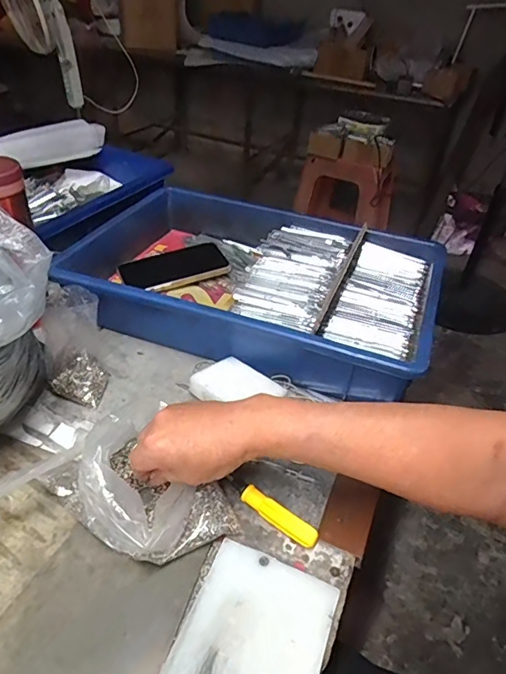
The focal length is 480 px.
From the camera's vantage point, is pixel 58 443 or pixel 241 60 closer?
pixel 58 443

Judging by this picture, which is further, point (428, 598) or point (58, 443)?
point (428, 598)

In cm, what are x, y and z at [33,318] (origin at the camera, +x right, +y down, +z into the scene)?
(-15.8, -1.3, 34.8)

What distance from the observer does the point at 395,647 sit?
35.34 inches

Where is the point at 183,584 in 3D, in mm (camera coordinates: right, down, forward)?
(-50, 181, 353)

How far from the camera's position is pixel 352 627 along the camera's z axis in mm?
920

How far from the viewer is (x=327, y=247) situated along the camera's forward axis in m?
0.652

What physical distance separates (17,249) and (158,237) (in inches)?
15.01

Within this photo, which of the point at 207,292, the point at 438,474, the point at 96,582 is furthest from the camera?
the point at 207,292

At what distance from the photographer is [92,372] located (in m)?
0.498

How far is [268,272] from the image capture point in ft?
1.990

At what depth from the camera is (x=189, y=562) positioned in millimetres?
367

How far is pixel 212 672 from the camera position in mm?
305

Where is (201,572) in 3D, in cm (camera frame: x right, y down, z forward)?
(-3.8, 17.6, 36.2)

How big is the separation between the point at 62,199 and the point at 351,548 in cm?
59.0

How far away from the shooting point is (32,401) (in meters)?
0.478

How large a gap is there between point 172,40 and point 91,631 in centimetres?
209.7

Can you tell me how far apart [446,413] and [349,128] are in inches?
59.36

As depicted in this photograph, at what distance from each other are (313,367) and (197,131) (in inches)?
92.56

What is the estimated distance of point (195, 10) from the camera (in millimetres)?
1763

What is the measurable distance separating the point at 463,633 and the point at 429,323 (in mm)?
760

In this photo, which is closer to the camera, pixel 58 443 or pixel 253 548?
pixel 253 548

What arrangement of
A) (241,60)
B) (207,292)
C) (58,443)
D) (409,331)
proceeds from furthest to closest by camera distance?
(241,60) → (207,292) → (409,331) → (58,443)
